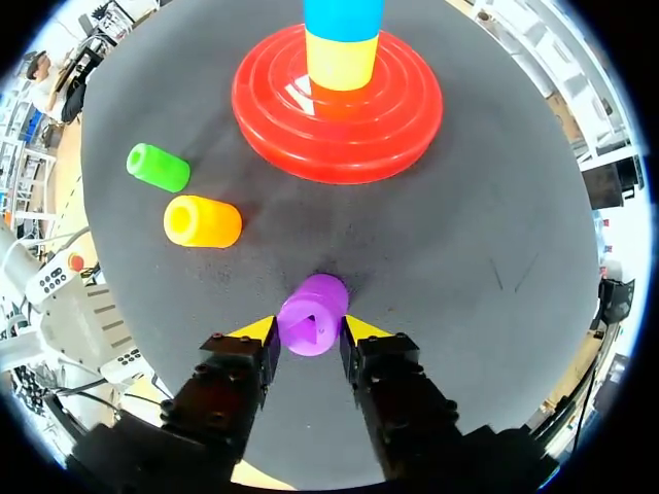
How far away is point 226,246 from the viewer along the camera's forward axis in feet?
0.474

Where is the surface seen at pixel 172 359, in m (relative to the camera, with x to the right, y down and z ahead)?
(-0.141, 0.116, 0.154)

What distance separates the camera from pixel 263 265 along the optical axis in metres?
0.149

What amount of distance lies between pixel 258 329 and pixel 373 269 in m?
0.089

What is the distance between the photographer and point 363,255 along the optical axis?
0.146 meters

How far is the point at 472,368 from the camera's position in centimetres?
14.0

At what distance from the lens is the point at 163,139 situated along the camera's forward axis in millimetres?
156

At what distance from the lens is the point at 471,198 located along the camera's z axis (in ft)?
0.468

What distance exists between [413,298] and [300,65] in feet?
0.642

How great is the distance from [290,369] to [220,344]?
98 mm

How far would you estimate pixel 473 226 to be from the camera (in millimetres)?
142

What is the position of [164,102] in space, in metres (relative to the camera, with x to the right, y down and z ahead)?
(-0.167, -0.151, 0.157)

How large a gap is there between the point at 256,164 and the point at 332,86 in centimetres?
7.8

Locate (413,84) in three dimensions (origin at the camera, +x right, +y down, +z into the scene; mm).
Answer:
(73, -118, 121)

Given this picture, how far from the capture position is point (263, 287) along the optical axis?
0.149m

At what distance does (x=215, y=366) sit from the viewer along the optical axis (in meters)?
0.066

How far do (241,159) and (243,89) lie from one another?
0.189 feet

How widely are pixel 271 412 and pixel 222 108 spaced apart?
0.274m

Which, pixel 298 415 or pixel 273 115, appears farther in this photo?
pixel 298 415

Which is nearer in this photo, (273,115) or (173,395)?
(273,115)
